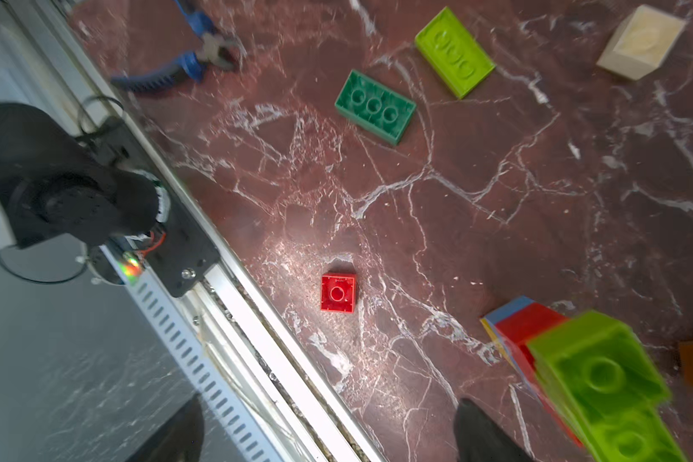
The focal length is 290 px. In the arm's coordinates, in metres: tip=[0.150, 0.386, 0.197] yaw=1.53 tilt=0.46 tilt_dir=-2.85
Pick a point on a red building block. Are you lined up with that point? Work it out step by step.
Red building block: at (338, 299)
Going straight down, the gripper lands at: (360, 298)
Gap right in the picture ~ -0.019 m
Gap up in the picture ~ 0.002 m
Picture right, in the arm's axes = (cos(yaw), sin(yaw)) = (cos(1.53), sin(1.53)) = (0.041, 0.999)
Picture up, in the arm's axes = (-sin(yaw), cos(yaw)) = (-0.999, 0.041)
Move = gap right * picture right + gap up * picture up = -0.019 * (0.041, 0.999) + 0.002 * (-0.999, 0.041) = (-0.003, -0.019) m
Goal = tip + move = (0.150, 0.386) + (-0.003, -0.019) = (0.147, 0.367) m
Length of the move = sqrt((-0.003)**2 + (-0.019)**2) = 0.019 m
Lined up (within 0.02 m)? 0.019 < 0.02, so yes
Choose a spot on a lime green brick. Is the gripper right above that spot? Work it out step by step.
Lime green brick: at (448, 46)
Going straight down, the gripper lands at: (360, 298)
Gap right in the picture ~ 0.075 m
Gap up in the picture ~ 0.207 m
Picture right, in the arm's axes = (cos(yaw), sin(yaw)) = (cos(1.53), sin(1.53)) = (0.041, 0.999)
Picture up, in the arm's axes = (-sin(yaw), cos(yaw)) = (-0.999, 0.041)
Move = gap right * picture right + gap up * picture up = 0.075 * (0.041, 0.999) + 0.207 * (-0.999, 0.041) = (-0.204, 0.083) m
Goal = tip + move = (0.150, 0.386) + (-0.204, 0.083) = (-0.054, 0.469) m
Length of the move = sqrt((-0.204)**2 + 0.083**2) = 0.220 m
Lined up (within 0.02 m)? 0.220 >= 0.02, so no
